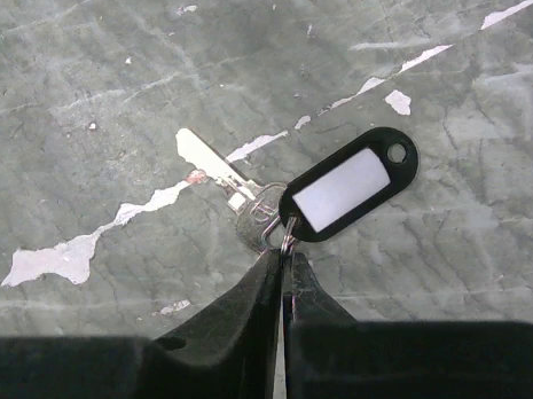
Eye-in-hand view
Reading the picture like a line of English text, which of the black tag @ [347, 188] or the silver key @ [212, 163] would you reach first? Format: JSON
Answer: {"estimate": "the silver key"}
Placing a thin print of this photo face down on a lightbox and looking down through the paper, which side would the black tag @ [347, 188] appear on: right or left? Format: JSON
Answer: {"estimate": "left"}
